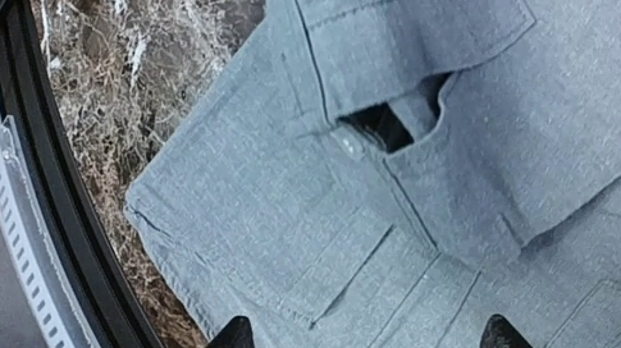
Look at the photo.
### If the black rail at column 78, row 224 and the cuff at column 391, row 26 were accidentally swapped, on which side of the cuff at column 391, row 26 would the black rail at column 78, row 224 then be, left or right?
Right.

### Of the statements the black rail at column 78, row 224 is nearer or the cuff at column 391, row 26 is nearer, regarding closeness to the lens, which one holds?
The cuff is nearer.

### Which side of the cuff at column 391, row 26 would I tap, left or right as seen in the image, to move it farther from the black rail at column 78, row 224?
Left.

